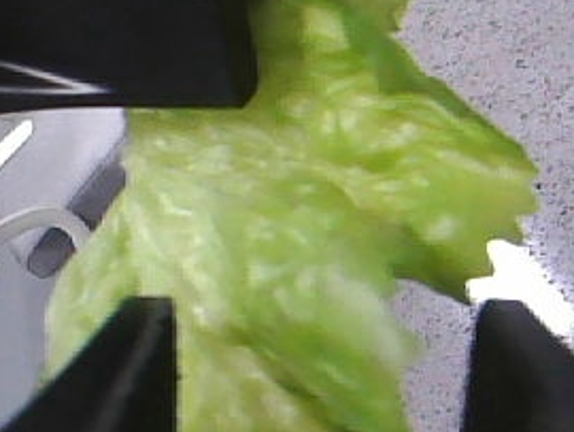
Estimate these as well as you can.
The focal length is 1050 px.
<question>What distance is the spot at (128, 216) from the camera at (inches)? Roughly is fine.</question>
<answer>That's 6 in.</answer>
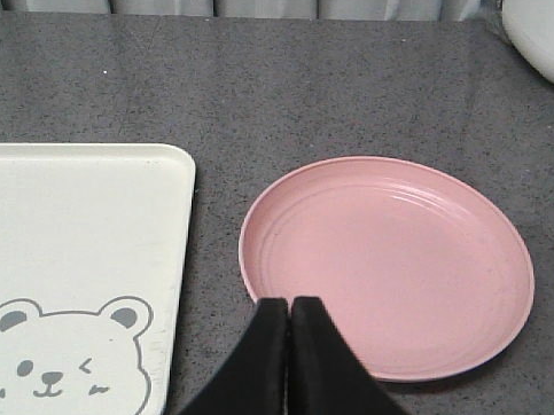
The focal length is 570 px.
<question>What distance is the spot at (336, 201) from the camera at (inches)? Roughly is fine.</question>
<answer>That's 18 in.</answer>
